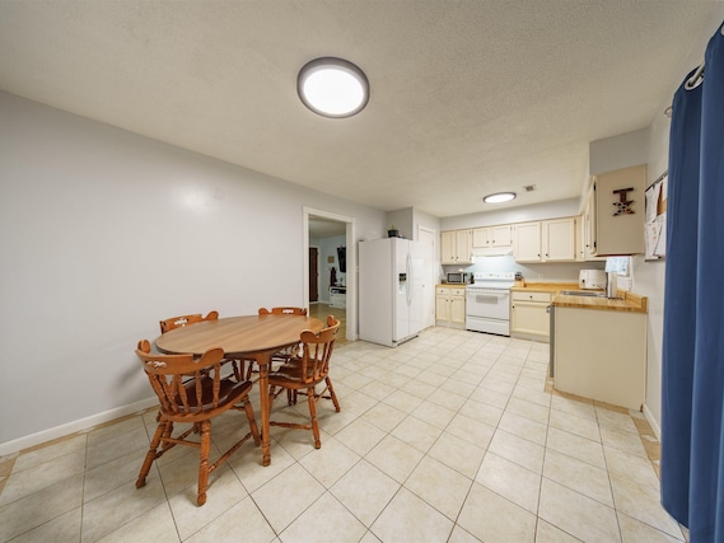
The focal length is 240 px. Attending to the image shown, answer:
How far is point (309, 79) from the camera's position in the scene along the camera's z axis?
147cm

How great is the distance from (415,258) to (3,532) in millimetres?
4258

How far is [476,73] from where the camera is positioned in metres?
1.46

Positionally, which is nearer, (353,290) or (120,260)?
(120,260)

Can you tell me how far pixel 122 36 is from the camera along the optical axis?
127cm

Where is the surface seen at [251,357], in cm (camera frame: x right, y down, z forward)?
(-73, 57, 157)

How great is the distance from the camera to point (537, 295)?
3.93 m

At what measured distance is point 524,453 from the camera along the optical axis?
1610 mm

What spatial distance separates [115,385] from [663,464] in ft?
11.9

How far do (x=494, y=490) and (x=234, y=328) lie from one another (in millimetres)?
2051

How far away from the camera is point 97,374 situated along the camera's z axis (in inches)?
77.1

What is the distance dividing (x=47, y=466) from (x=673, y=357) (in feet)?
11.7

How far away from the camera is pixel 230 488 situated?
4.49ft

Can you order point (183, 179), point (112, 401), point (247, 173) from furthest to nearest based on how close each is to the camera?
1. point (247, 173)
2. point (183, 179)
3. point (112, 401)

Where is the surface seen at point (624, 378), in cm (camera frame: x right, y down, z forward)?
(233, 95, 209)

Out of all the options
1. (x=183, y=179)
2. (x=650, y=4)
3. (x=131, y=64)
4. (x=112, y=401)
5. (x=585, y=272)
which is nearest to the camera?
(x=650, y=4)

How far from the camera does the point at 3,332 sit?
1.65 meters

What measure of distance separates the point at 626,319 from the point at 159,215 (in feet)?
14.2

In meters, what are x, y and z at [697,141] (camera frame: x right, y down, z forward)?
(1.46, -0.57, 1.02)

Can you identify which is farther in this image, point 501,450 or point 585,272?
point 585,272

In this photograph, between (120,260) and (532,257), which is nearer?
(120,260)

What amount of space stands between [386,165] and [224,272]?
7.23 ft

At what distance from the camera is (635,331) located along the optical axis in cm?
202
